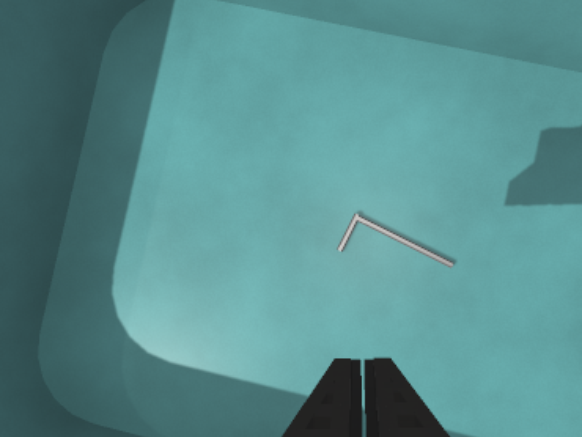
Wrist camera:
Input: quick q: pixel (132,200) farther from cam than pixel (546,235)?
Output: Yes.
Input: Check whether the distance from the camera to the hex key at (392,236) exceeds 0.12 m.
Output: Yes.
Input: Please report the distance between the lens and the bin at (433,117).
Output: Approximately 0.185 m.
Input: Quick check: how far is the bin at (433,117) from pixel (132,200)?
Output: Approximately 0.153 m.
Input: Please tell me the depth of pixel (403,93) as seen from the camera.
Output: Approximately 0.189 m.
